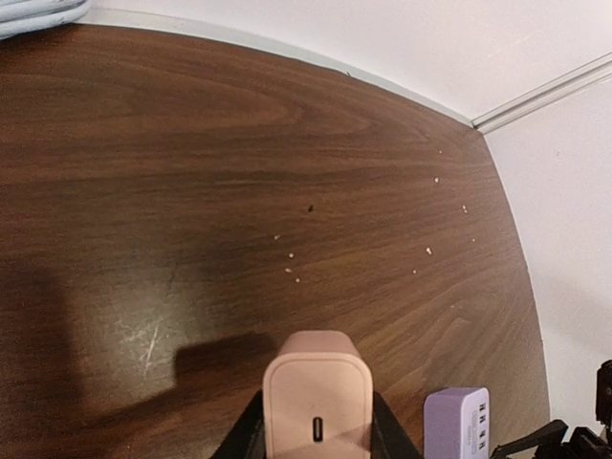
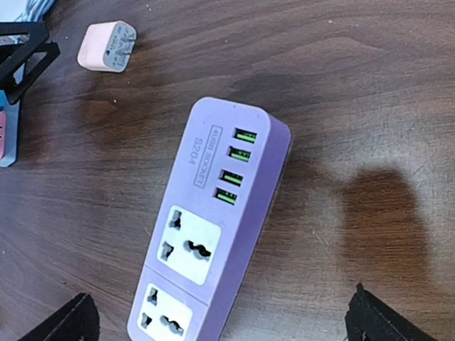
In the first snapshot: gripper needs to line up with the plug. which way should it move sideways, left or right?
right

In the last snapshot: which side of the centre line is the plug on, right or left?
left

